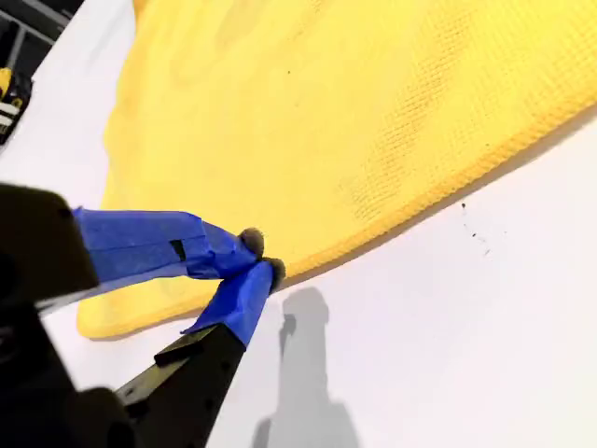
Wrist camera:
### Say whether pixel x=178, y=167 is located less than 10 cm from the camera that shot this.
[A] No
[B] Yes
A

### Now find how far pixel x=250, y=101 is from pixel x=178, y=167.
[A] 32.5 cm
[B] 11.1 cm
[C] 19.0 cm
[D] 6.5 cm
D

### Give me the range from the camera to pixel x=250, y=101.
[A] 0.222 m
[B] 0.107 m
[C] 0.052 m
A

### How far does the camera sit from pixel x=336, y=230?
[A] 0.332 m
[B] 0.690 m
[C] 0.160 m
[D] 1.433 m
C

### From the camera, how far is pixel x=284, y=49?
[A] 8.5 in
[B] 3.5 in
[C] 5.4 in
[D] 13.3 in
A

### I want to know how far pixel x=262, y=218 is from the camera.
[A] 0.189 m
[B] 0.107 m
A

